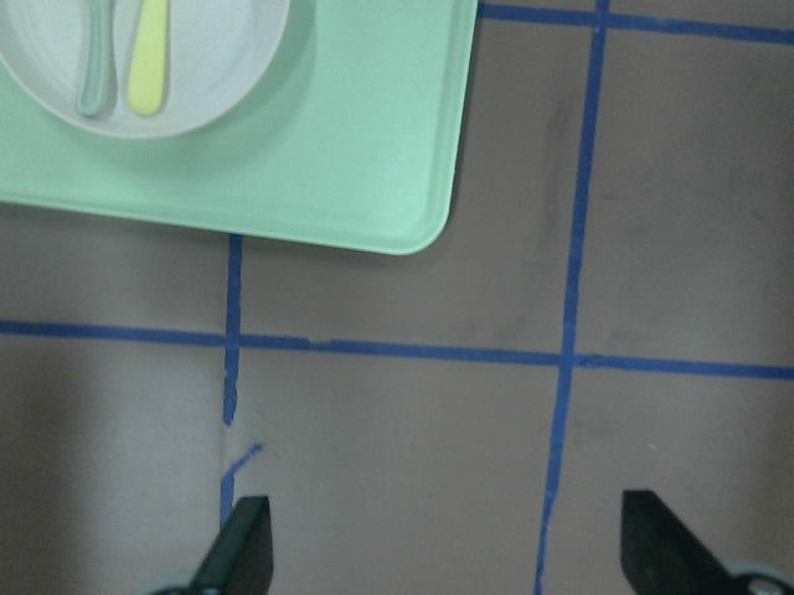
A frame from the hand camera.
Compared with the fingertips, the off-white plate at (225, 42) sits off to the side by 13.2 cm left.
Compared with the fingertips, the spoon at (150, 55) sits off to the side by 18.1 cm left.
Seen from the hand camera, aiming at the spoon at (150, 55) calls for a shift up.
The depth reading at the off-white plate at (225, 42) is 38.8 cm.
